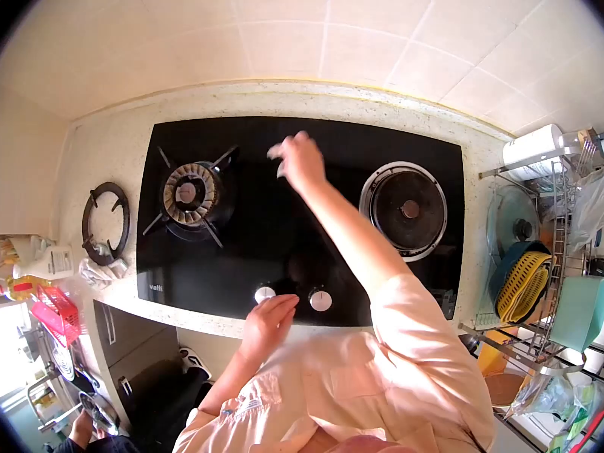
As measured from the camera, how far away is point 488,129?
47.4 centimetres

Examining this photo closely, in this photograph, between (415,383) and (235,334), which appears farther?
(235,334)

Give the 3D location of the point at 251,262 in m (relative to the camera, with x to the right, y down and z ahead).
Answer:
(-0.261, 0.184, 1.171)

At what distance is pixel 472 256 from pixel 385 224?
0.946 feet

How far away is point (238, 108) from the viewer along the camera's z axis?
48.6 cm

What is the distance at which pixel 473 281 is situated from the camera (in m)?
0.48

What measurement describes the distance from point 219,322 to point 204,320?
1.41 inches

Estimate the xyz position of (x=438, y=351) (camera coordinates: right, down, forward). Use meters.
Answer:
(0.139, 0.128, 0.180)

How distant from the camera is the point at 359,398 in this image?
206 mm

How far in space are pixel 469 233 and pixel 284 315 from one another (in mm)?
493

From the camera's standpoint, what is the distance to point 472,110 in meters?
0.43

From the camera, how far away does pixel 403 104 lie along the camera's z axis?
1.551 feet

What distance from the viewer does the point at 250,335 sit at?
33.9 cm

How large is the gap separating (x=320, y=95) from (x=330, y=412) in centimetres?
58.3

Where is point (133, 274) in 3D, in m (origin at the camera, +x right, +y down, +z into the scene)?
(-0.431, 0.119, 0.466)

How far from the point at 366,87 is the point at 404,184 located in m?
0.24

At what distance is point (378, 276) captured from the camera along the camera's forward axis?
0.30 m

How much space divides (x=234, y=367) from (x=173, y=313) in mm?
242

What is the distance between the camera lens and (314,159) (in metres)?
0.40
